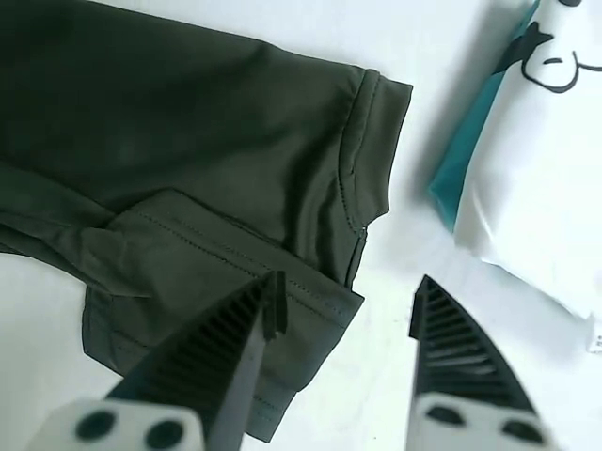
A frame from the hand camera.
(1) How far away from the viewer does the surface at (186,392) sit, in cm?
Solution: That's 8.5 cm.
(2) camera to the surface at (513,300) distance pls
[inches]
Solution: I'd say 9.7 in.
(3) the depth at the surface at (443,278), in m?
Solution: Somewhere near 0.241 m.
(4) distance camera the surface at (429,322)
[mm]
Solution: Looks like 104 mm.
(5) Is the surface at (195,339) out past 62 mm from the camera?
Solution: Yes.
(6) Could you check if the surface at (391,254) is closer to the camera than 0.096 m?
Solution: No.
